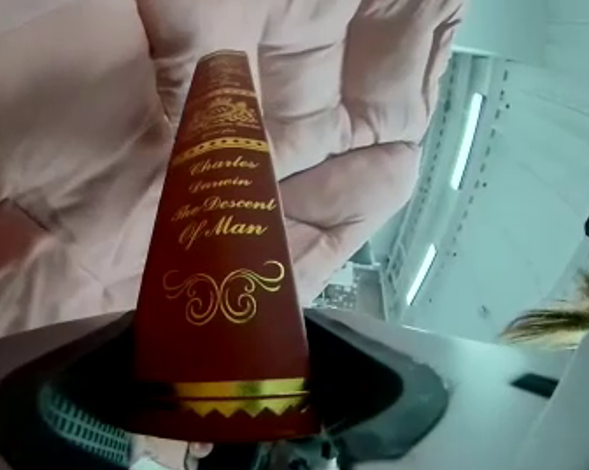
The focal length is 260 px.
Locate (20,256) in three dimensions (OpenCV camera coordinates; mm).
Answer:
(-160, 22, 108)

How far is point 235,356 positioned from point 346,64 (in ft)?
1.342

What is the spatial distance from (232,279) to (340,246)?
41.4 centimetres

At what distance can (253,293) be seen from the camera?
0.094m

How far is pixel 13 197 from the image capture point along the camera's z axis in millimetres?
109

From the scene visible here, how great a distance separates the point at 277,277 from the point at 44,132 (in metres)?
0.160

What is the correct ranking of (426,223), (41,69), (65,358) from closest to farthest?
(65,358), (41,69), (426,223)

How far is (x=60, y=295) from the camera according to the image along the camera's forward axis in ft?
0.509

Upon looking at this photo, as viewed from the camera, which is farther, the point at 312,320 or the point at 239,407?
the point at 312,320

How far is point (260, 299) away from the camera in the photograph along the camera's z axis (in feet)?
0.311

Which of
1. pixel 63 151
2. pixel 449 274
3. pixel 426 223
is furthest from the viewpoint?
pixel 426 223

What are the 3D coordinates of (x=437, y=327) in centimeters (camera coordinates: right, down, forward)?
(214.5, 139.5, 395.0)

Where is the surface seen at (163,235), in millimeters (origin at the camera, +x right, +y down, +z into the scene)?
(-51, 2, 97)

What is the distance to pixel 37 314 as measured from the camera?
12.8 cm

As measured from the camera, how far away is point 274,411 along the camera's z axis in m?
0.083

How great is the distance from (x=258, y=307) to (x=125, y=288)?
0.807 feet

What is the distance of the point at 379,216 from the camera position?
543mm

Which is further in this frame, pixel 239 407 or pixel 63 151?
pixel 63 151

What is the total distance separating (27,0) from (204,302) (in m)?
0.126

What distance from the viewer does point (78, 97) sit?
120 millimetres

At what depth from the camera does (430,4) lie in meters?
0.275

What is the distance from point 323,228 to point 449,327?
13.114ft

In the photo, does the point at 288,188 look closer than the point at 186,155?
No
